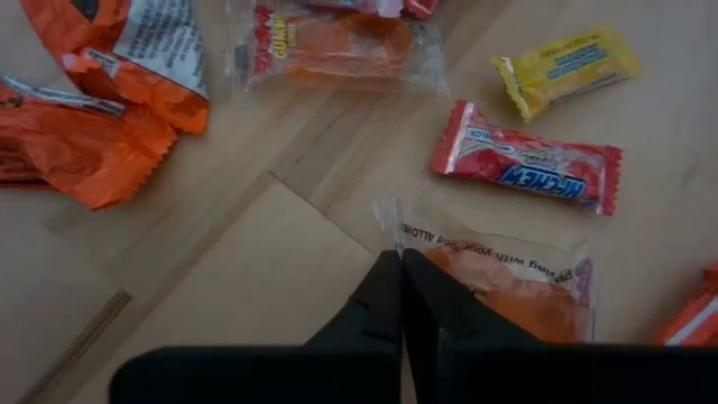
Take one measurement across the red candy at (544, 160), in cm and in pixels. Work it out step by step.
Actual size ≈ 6.0 cm
Edge pixels: (442, 134), (618, 179)
Apparent size = √((618 - 442)² + (179 - 134)²) = 182 px
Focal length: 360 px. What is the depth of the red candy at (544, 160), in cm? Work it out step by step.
Depth = focal length · actual size / apparent size = 360 · 6.0 / 182 = 11.9 cm
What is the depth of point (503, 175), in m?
0.11
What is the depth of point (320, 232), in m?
0.11
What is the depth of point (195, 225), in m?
0.11
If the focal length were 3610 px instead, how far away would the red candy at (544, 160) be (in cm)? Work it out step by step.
Depth = focal length · actual size / apparent size = 3610 · 6.0 / 182 = 119.0 cm
